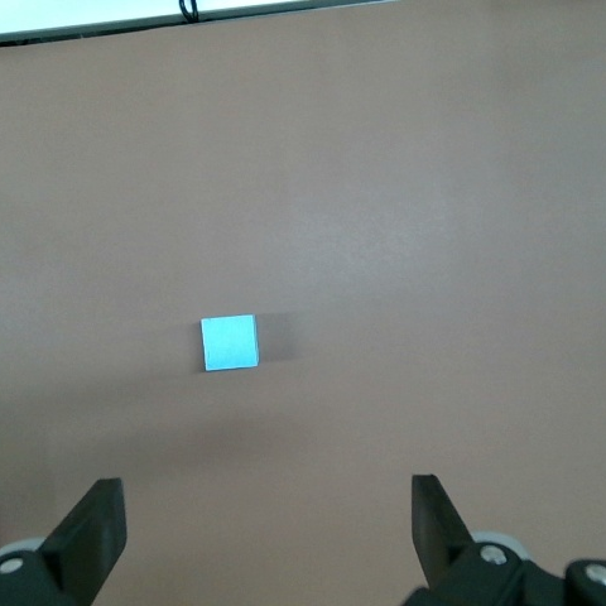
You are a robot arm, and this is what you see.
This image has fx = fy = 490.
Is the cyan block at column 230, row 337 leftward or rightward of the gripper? left
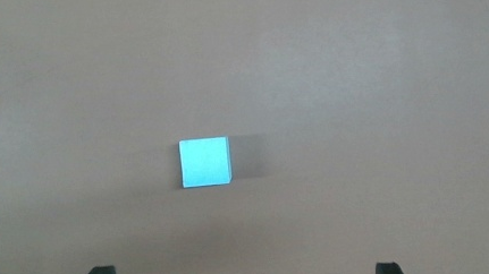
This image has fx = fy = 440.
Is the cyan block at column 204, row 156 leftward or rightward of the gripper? left
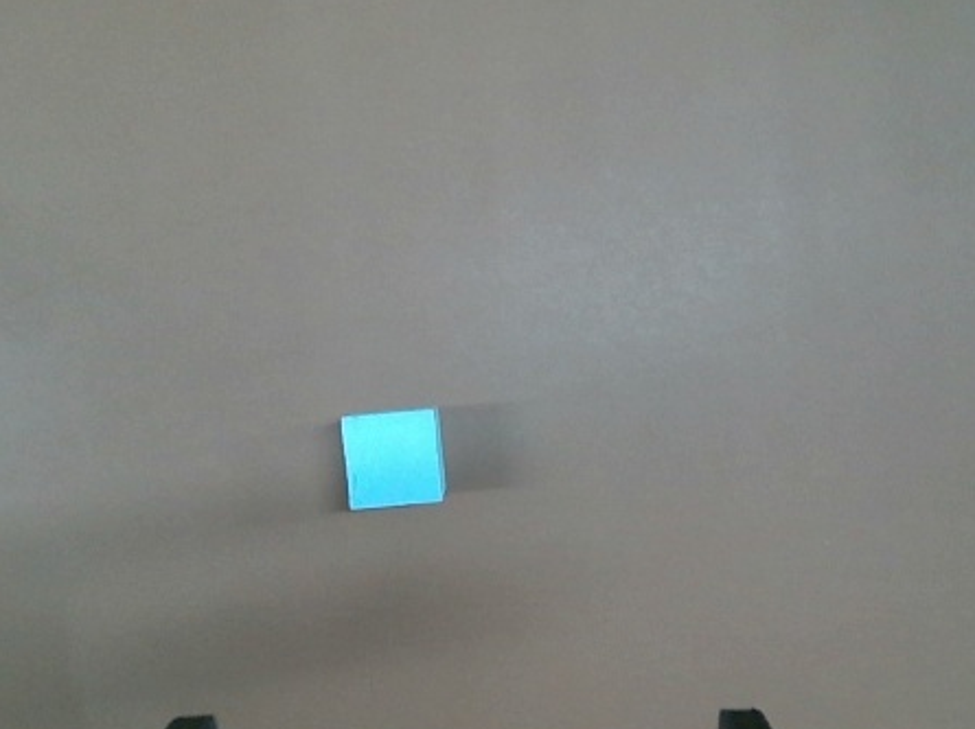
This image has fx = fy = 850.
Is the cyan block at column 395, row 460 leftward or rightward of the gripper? left
